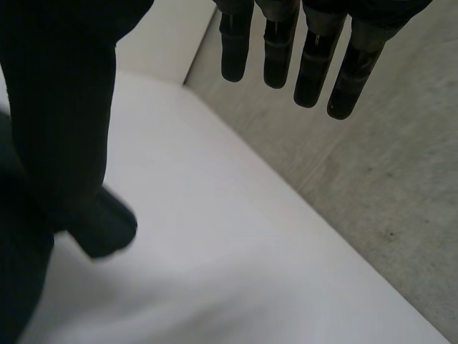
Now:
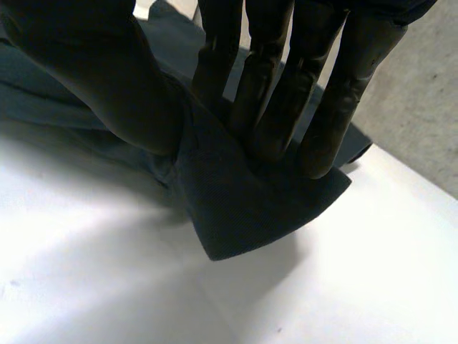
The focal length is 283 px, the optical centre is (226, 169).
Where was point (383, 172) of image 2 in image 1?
[312, 254]
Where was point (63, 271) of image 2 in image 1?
out of view
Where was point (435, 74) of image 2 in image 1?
[370, 168]
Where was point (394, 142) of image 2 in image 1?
[338, 219]
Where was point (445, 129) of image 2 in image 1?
[377, 215]
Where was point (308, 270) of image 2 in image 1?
out of view
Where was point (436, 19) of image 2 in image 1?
[371, 123]
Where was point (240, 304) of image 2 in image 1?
out of view
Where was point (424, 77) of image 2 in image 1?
[362, 168]
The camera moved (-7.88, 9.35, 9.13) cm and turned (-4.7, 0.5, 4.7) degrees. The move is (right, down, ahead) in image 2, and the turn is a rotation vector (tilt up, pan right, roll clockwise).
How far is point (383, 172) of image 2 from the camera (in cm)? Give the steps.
Same point in image 1: (312, 254)
Lens distortion: small
Without the rotation = (312, 254) rotated by (4.7, -0.5, -4.7) degrees = (313, 222)
Parallax in x = 313 - 383 = -70 px
Pixels from centre = 313 - 226 = 87 px
Depth = (focal length · move right - pixels from centre · move ahead) / parallax = (283 · (-7.88) - 87 · 9.13) / (-70) = (-2230.04 - 794.31) / (-70) = -3024.35 / (-70) = 43.2 cm
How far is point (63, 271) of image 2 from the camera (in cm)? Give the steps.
Same point in image 1: out of view, so can't triangulate
Depth by eye ≈ 11.7 cm
